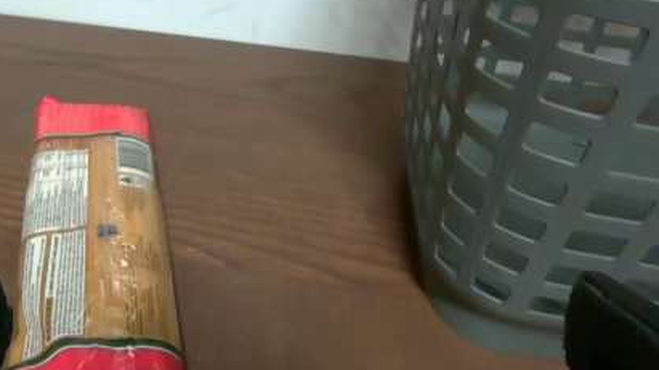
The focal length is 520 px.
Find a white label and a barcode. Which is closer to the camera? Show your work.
White label: at (56, 193), depth ≈ 31.6 cm
Barcode: at (132, 148), depth ≈ 37.3 cm
Depths: 31.6 < 37.3
Closer to the camera: white label
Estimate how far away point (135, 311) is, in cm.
24.7
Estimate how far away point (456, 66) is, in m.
0.238
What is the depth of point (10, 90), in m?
0.485
